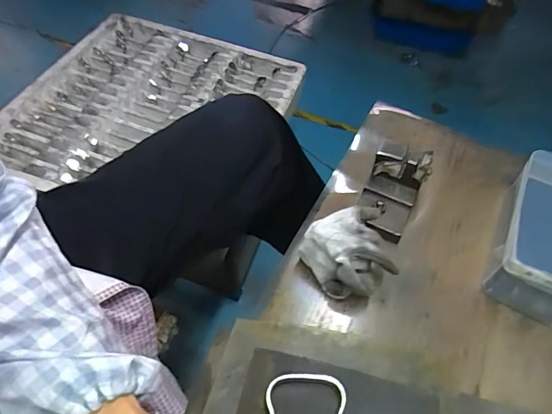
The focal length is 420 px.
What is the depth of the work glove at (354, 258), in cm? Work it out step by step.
Endpoints: (299, 259), (391, 259)
Physical span ≈ 9.8 cm
Span in pixels = 391 − 299 = 92 px
Depth = focal length × physical span / span in pixels = 420 × 9.8 / 92 = 44.7 cm
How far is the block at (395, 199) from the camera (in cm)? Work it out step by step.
Endpoints: (430, 151), (388, 242)
Physical span ≈ 12.0 cm
Span in pixels = √((430 − 388)² + (242 − 151)²) = 100 px
Depth = focal length × physical span / span in pixels = 420 × 12.0 / 100 = 50.4 cm
